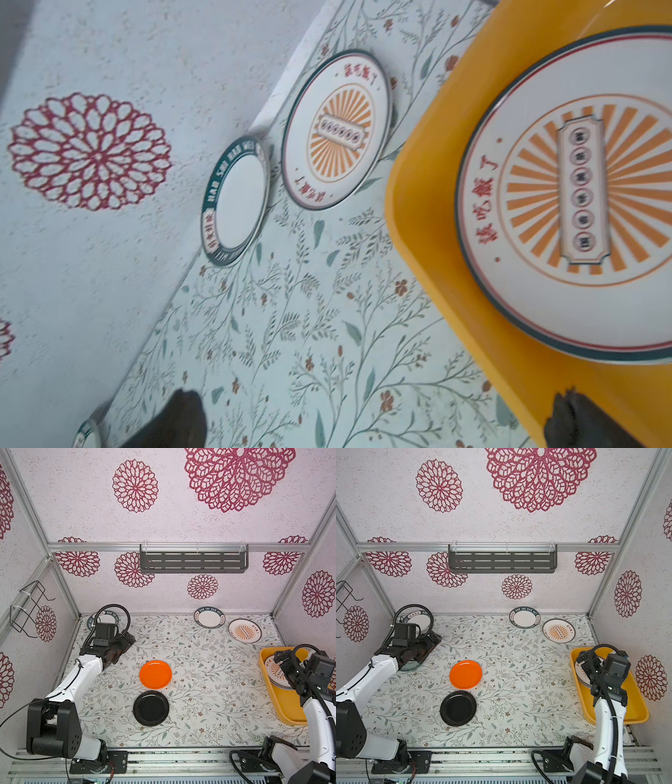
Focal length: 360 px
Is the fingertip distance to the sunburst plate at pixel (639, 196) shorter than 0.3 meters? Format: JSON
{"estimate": true}
